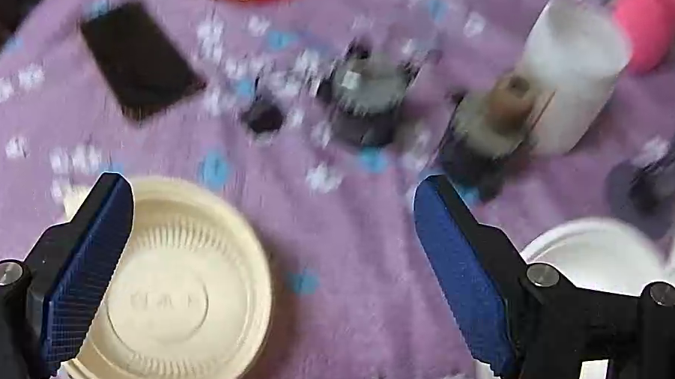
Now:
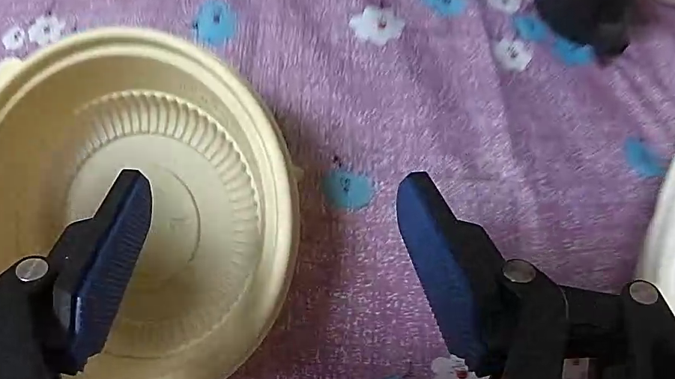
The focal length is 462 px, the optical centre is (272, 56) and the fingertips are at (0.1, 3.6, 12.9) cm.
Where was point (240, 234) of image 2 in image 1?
[234, 306]
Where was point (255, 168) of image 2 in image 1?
[243, 264]
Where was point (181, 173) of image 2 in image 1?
[194, 269]
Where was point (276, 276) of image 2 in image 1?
[257, 329]
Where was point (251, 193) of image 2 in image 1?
[240, 281]
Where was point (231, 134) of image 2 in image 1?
[231, 247]
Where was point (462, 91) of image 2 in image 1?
[378, 223]
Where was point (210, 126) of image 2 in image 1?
[216, 241]
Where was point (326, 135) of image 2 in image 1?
[288, 248]
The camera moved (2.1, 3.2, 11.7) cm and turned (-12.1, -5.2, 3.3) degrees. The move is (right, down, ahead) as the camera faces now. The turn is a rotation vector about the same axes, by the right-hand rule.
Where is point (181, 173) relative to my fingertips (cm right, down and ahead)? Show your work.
Match in image 1: (194, 269)
Lens distortion: large, but it mostly cancels out here
Without the rotation = (194, 269) rotated by (12.1, 5.2, -3.3) degrees = (249, 161)
Parallax in x = 249 - 181 = 68 px
Pixels from centre = 249 - 272 = -23 px
Depth = (focal length · move right - pixels from centre · move ahead) / parallax = (462 · 2.1 - (-23) · 11.7) / 68 = (970.2 - (-269.1)) / 68 = 1239.3 / 68 = 18.2 cm
Right of the camera ≈ -3.7 cm
Down from the camera ≈ 4.8 cm
Offset = (right, down, depth) - fingertips = (-3.7, 4.8, 18.2) - (0.1, 3.6, 12.9) = (-3.8, 1.2, 5.3) cm
Between the fingers? no
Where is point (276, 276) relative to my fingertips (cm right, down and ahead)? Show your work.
Match in image 1: (257, 329)
Lens distortion: too large to triangulate
Estimated depth ≈ 12.5 cm
Right of the camera ≈ 0.1 cm
Down from the camera ≈ 6.5 cm
Offset = (right, down, depth) - fingertips = (0.1, 6.5, 12.5) - (0.1, 3.6, 12.9) = (0.0, 2.9, -0.4) cm
Between the fingers? no
